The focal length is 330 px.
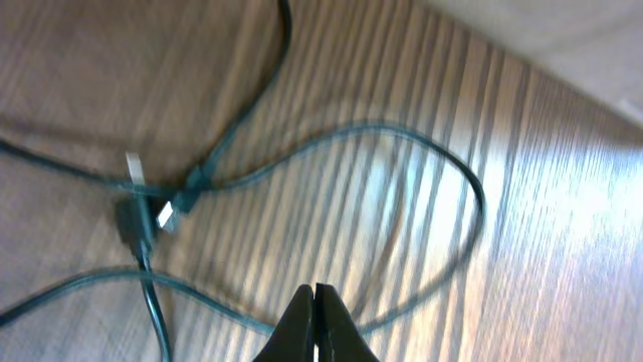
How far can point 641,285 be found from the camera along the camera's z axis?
0.220 m

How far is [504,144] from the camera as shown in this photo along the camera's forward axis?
7.59 inches

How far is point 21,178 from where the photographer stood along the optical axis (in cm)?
12.7

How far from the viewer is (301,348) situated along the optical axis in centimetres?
6.0

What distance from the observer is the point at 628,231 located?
21.9 centimetres

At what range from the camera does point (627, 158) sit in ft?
0.723

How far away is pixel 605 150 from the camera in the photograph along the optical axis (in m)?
0.216
